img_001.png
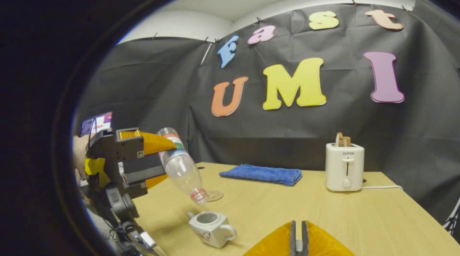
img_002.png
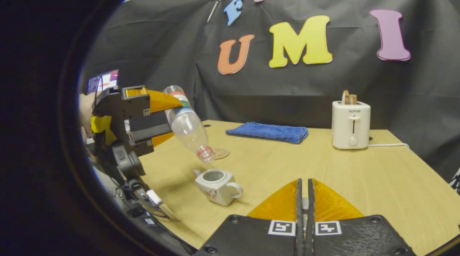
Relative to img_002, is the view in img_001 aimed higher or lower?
higher
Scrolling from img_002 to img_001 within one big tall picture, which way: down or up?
up
